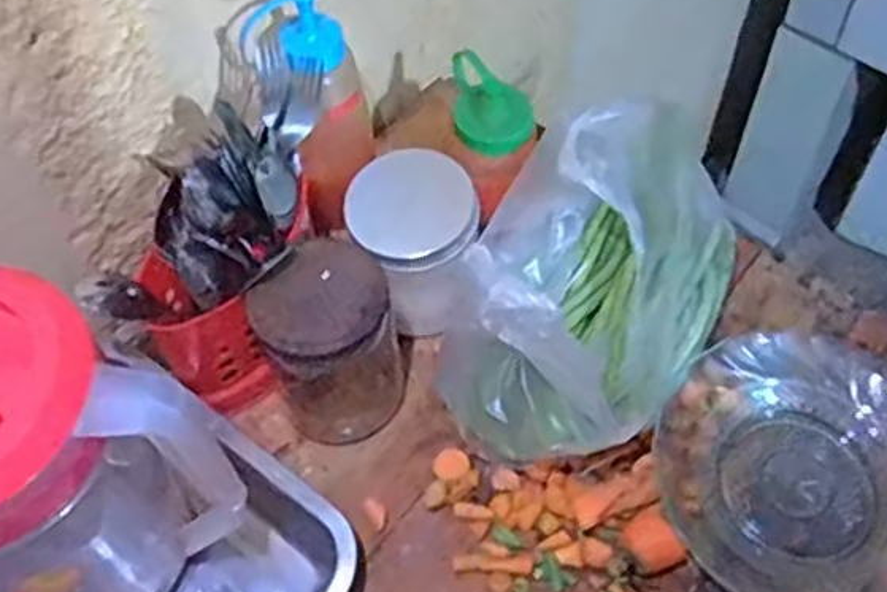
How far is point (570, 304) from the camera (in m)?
0.558
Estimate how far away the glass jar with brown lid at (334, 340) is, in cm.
60.5
